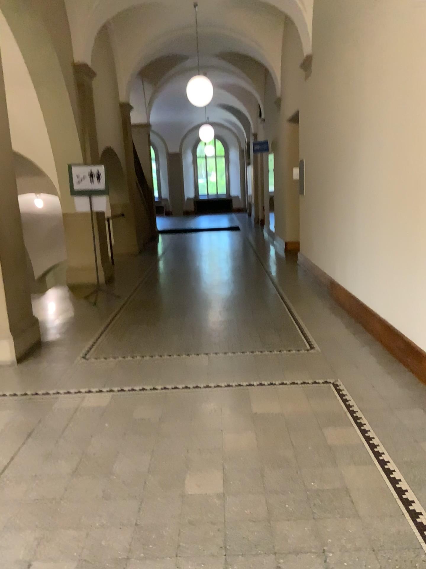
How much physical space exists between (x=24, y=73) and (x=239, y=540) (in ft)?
14.7

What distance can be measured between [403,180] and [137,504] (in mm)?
3047

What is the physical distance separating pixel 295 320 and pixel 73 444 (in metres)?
2.74

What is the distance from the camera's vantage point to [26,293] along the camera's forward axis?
449cm

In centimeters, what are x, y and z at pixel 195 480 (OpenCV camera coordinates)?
(-9, 102, 241)

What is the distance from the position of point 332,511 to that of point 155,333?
115 inches

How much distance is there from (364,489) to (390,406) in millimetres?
914

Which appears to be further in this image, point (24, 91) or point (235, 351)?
point (24, 91)

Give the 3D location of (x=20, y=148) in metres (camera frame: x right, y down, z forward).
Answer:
(-1.84, -1.24, 4.54)

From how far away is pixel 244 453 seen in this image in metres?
2.63

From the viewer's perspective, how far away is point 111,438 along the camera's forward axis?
2854mm

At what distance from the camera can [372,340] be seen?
4.33 m

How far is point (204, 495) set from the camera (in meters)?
2.29

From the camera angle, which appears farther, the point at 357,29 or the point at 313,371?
the point at 357,29

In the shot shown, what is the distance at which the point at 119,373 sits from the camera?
3867 millimetres

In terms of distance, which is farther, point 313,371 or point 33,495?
point 313,371

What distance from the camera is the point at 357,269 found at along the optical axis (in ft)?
15.3

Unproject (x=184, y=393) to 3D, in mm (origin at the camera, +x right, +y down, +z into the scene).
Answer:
(-203, 835, 3439)

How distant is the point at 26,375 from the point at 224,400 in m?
1.73

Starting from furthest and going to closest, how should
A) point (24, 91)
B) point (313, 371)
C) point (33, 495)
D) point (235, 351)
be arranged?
point (24, 91) → point (235, 351) → point (313, 371) → point (33, 495)

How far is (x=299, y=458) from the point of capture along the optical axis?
256cm

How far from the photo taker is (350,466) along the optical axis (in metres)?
2.44

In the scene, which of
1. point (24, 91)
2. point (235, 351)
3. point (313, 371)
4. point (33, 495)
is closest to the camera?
point (33, 495)
